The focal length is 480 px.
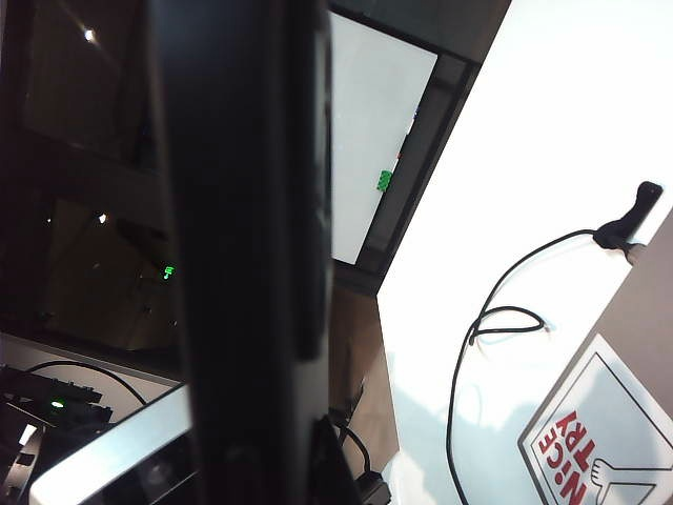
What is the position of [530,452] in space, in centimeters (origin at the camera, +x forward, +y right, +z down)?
(8.7, 3.4, 3.6)

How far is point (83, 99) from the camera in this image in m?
2.85

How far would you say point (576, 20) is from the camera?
18.67 inches

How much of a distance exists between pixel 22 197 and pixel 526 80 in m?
3.43

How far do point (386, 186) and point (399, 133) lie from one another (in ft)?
1.01

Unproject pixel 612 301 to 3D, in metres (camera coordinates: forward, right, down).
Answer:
(0.275, 0.154, 0.029)

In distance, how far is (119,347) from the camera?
356.6cm

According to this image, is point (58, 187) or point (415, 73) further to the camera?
point (58, 187)

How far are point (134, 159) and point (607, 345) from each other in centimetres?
312.5

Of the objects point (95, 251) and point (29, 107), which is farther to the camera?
point (95, 251)

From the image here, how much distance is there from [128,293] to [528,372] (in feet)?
11.41

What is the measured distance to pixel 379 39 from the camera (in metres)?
2.50

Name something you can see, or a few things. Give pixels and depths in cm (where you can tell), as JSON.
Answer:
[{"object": "red-lettered sticker", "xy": [599, 442], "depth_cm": 25.0}, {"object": "closed silver laptop", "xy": [654, 294], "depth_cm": 24.8}, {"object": "phone", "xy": [241, 253]}]

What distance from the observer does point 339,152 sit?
8.848 feet

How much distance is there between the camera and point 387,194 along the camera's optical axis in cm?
278.5

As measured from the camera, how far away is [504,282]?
44.2 centimetres

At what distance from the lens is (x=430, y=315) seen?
58.9 cm

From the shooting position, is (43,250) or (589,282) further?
(43,250)
